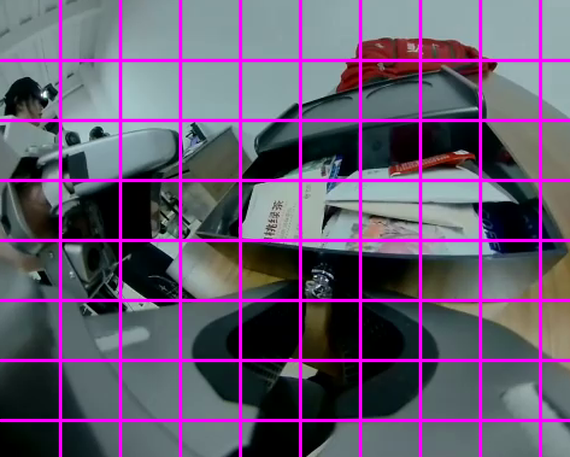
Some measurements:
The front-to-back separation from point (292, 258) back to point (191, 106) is 116.8 cm.
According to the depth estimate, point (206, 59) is 87.4 cm from the camera.
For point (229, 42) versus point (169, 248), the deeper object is point (169, 248).
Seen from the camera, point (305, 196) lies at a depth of 15.1 cm.
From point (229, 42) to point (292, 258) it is 126.9 cm.
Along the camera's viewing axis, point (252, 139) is 129.6 cm out.
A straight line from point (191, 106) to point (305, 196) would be 171.2 cm long.
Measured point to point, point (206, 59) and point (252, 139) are 65.1 cm apart.
